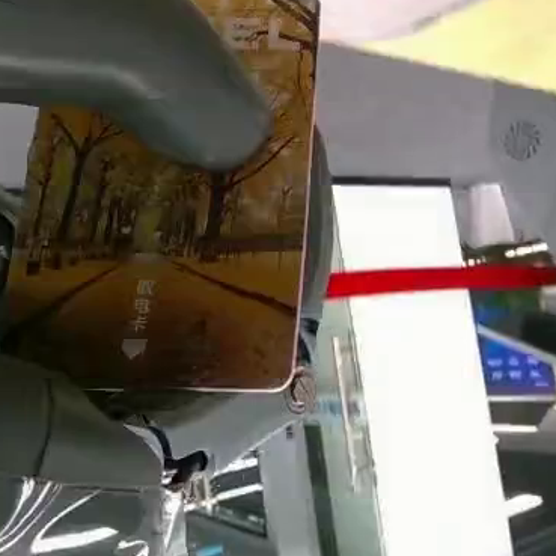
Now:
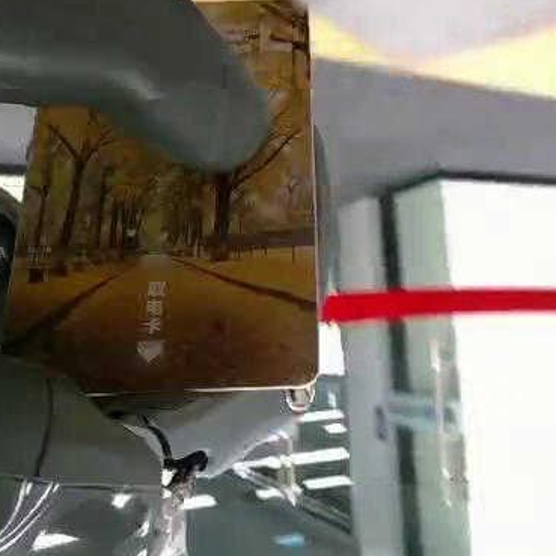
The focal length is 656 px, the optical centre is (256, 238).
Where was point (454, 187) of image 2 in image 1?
[346, 191]
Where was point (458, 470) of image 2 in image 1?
[365, 460]
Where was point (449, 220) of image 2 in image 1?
[340, 217]
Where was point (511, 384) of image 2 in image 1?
[408, 374]
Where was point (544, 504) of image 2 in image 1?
[445, 482]
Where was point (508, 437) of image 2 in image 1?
[409, 423]
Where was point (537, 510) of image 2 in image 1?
[439, 489]
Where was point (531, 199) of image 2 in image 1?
[415, 200]
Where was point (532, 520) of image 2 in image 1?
[435, 499]
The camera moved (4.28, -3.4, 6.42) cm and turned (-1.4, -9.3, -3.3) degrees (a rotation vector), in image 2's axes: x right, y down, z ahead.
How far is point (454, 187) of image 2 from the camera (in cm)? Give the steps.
Match in image 1: (346, 191)
Lens distortion: small
Without the rotation = (346, 191) rotated by (1.4, 9.3, 3.3) degrees = (461, 181)
Shift in x = 461 - 454 = 7 px, too small to triangulate
Depth ≈ 342.0 cm
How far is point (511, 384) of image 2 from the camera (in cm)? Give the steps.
Match in image 1: (408, 374)
Lens distortion: small
Without the rotation = (408, 374) rotated by (1.4, 9.3, 3.3) degrees = (516, 376)
Shift in y = 376 - 384 = -8 px, too small to triangulate
Depth ≈ 331.4 cm
